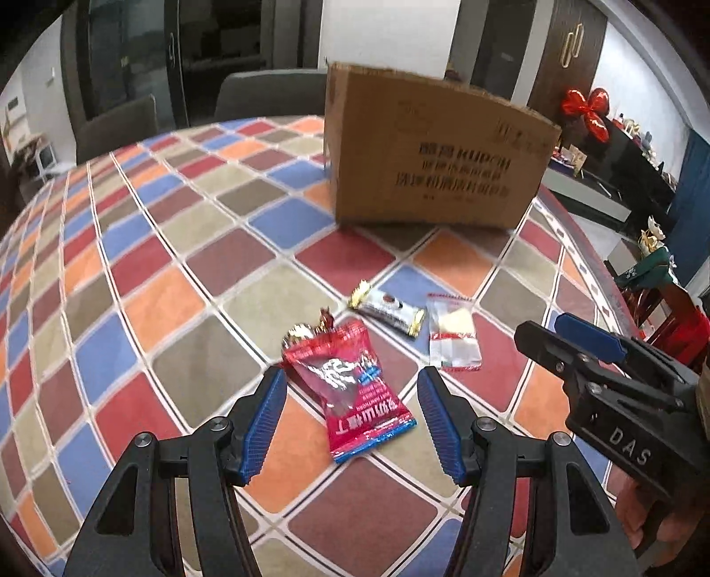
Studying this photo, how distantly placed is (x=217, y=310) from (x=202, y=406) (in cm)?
7.8

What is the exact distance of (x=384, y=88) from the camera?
6.10 inches

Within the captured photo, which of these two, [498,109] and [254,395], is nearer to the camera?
[254,395]

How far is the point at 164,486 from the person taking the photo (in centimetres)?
5.3

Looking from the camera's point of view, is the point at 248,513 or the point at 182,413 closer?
the point at 248,513

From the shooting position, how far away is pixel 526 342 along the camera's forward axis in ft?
0.401

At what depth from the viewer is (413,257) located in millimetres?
252

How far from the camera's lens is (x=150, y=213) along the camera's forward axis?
267 millimetres

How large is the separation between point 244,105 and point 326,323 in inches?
25.21

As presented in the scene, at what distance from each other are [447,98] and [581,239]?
0.353 meters

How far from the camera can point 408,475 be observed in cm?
14.3

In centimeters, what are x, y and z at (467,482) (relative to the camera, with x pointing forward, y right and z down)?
(6.0, 3.3, 5.1)

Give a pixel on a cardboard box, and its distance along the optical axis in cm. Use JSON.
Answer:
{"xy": [426, 151], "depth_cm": 20.2}

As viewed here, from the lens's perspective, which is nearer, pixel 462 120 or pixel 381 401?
pixel 381 401

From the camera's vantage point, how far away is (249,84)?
47.7 cm

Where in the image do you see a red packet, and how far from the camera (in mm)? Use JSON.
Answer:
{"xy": [350, 390], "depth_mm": 153}

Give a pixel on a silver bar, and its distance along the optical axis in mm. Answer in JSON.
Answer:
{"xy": [386, 308], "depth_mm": 202}

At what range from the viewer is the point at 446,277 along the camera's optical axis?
242mm

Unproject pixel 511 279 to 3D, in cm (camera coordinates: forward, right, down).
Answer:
(25.0, 16.7, -2.3)

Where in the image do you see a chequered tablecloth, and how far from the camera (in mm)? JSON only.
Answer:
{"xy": [177, 275], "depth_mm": 214}

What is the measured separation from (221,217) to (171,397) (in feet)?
0.638
